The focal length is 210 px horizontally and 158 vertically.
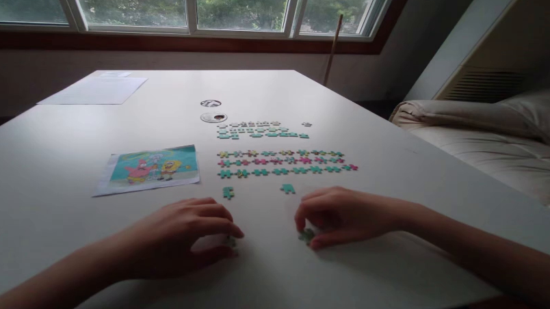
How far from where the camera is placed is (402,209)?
10.89 inches

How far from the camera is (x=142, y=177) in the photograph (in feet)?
1.053

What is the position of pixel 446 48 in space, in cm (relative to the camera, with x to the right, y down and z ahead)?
(120.6, -101.4, 152.5)

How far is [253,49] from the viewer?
52.65 inches

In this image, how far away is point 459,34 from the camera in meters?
1.424

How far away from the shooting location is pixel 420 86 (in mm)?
1803

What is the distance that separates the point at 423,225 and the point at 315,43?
173.4 cm

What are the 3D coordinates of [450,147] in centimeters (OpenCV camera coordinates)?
(86.0, -7.0, 124.4)

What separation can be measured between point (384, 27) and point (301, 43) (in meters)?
0.829

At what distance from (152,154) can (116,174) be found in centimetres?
6.8

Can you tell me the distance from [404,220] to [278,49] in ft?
5.205

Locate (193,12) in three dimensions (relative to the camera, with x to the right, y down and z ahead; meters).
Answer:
(-0.509, -1.198, 1.044)

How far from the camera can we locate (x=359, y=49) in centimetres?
170.9

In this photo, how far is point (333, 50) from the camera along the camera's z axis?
5.248ft

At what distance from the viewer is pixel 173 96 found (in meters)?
0.674

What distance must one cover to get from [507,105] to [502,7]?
765 millimetres

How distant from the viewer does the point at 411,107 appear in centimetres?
147.9
